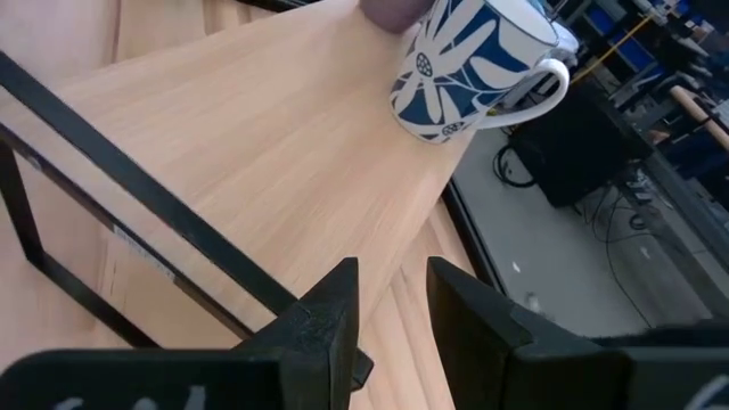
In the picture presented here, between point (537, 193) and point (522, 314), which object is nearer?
point (522, 314)

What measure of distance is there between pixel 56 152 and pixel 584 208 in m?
2.85

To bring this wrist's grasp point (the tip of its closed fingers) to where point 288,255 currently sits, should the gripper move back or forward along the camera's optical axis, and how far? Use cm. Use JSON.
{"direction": "forward", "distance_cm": 7.0}

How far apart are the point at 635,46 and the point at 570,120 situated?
2.866 feet

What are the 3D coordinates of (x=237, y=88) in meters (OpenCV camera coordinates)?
(-0.079, -0.075, 0.232)

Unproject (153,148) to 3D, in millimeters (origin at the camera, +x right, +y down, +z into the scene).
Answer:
(-102, -29, 179)

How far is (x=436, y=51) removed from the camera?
248mm

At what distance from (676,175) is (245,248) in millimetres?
2691

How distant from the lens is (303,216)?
197 mm

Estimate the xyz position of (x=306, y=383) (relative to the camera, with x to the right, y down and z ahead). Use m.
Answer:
(-0.007, 0.021, 0.044)

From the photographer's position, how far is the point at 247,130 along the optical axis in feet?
0.70

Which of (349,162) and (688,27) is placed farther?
(688,27)

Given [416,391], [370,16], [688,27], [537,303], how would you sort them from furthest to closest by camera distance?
[688,27] > [537,303] > [370,16] > [416,391]

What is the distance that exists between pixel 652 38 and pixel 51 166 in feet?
9.58

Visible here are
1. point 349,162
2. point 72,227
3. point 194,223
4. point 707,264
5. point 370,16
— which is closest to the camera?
point 194,223

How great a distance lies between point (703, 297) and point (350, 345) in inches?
122.15

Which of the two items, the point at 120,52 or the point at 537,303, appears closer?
the point at 120,52

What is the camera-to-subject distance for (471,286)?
8.4 centimetres

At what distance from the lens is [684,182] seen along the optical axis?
2.11 metres

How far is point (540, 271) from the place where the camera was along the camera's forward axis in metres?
1.88

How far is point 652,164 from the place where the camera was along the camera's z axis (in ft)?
7.00

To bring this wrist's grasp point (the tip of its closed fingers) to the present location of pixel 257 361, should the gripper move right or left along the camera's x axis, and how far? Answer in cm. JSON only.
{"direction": "left", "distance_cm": 2.0}

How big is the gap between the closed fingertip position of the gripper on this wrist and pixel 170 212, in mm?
87

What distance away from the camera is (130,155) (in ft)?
0.56

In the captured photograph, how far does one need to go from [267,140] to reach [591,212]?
2812 mm

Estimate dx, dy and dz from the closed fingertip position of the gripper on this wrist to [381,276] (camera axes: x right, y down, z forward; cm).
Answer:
(0.0, 1.8, 8.9)

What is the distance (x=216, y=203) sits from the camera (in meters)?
0.18
